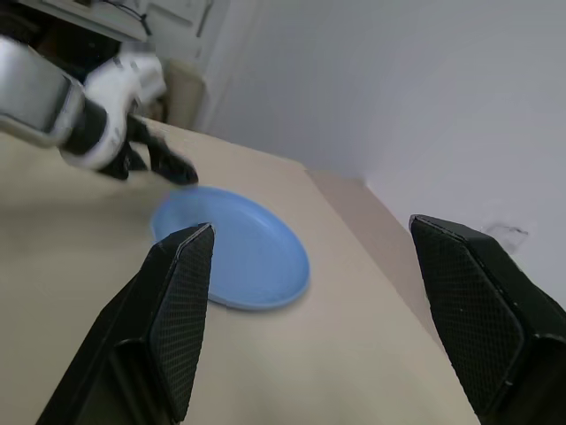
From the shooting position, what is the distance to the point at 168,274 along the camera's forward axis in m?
0.069

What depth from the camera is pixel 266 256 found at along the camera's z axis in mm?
430

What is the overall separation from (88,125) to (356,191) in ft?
2.053

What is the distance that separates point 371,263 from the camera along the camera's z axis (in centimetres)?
55.1

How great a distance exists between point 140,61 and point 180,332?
1.049 ft

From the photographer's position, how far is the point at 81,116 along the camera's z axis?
26.1 cm

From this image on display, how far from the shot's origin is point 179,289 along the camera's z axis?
7.1 cm

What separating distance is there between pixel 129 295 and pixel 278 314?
1.019 ft

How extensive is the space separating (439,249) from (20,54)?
0.864ft

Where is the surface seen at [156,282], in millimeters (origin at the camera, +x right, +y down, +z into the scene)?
(-24, 14, 67)

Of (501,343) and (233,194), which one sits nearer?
(501,343)

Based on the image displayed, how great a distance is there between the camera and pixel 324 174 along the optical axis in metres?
0.795

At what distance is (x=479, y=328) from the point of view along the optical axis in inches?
2.68

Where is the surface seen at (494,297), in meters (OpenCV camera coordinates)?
(0.040, 0.016, 0.064)

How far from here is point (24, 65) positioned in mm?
219

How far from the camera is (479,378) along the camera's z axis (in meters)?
0.068

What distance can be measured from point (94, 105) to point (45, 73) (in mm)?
46

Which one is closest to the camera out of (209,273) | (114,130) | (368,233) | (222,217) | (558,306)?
(558,306)

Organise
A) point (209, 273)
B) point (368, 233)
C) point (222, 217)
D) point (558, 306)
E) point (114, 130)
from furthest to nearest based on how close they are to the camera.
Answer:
point (368, 233) → point (222, 217) → point (114, 130) → point (209, 273) → point (558, 306)

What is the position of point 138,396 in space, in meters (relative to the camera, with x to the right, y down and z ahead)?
(-0.025, 0.032, 0.061)

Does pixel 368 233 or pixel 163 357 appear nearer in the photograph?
pixel 163 357

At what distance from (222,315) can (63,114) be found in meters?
0.209
